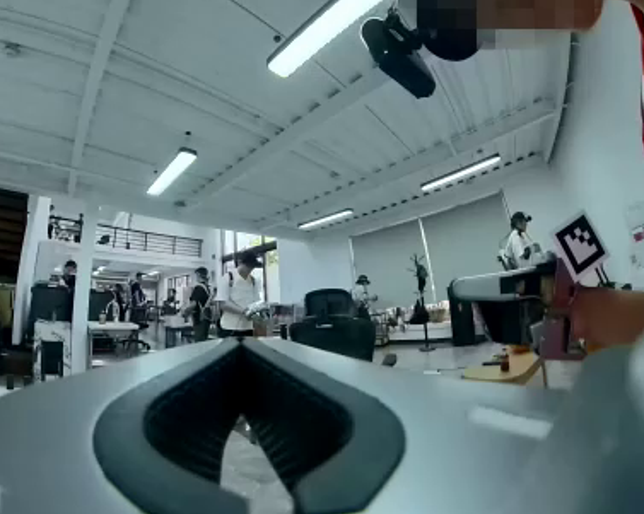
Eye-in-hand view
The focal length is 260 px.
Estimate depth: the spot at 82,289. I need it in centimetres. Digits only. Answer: 270.1
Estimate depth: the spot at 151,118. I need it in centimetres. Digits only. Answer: 192.5
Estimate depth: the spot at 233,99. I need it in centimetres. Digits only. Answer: 198.8
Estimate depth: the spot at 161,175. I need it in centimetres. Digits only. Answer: 241.4
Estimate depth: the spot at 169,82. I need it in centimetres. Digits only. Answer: 159.0
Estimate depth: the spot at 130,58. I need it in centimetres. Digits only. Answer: 122.8
